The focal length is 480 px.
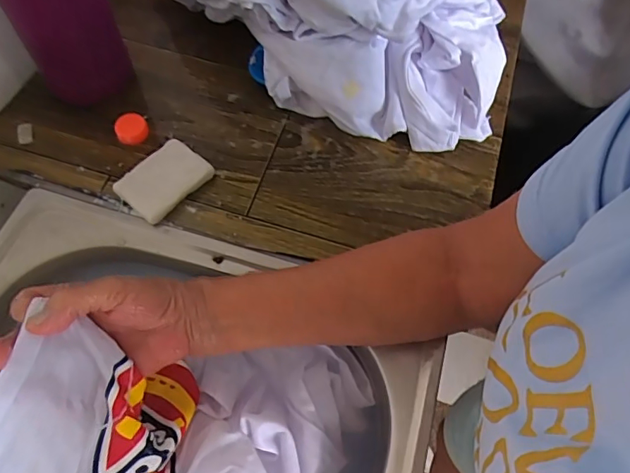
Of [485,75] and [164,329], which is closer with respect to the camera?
[164,329]

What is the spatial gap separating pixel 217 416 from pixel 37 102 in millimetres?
371

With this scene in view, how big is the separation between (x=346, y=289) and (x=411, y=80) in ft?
0.740

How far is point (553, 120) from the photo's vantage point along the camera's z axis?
3.555 feet

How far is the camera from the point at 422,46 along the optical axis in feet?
1.506

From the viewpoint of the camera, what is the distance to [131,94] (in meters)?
0.490

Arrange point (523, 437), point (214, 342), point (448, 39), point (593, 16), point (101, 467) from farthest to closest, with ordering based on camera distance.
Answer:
point (593, 16) > point (448, 39) > point (214, 342) > point (101, 467) > point (523, 437)

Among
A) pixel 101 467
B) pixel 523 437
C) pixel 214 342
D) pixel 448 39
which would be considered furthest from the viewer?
pixel 448 39

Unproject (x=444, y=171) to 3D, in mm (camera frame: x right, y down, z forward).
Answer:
(132, -65, 482)

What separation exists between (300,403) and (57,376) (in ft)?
0.607

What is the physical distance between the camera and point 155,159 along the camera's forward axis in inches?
17.91

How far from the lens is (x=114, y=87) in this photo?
48.1 centimetres

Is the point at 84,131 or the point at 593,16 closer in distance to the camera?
the point at 84,131

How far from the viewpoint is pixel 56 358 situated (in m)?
0.305

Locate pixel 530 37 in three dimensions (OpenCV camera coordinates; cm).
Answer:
(44.0, -40.6, 97.0)

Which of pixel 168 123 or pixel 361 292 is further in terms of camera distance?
pixel 168 123

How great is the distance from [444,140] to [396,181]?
0.209 ft

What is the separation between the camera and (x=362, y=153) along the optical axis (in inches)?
19.24

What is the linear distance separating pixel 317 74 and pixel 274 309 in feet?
0.755

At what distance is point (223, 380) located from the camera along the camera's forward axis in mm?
402

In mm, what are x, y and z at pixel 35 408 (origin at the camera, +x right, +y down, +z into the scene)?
(-171, 105, 291)

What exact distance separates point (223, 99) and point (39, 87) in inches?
7.52

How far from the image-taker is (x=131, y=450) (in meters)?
0.314
